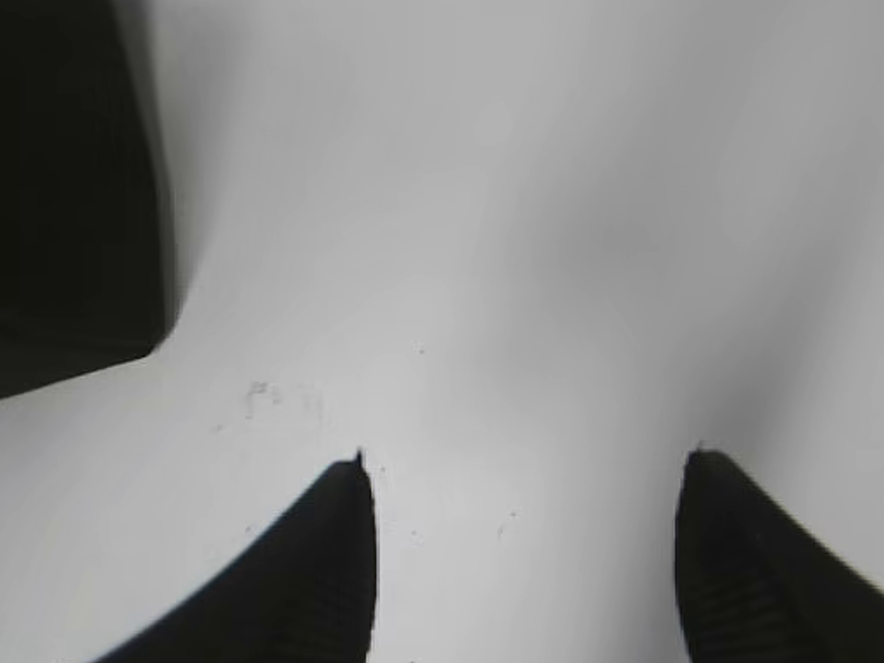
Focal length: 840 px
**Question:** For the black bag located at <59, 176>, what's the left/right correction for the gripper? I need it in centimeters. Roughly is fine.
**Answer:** Left: 15 cm.

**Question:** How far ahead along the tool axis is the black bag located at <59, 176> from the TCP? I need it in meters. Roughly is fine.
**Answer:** Approx. 0.18 m.

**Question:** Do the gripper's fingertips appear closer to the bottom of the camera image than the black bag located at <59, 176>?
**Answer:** Yes.

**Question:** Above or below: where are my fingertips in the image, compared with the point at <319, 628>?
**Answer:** Above.

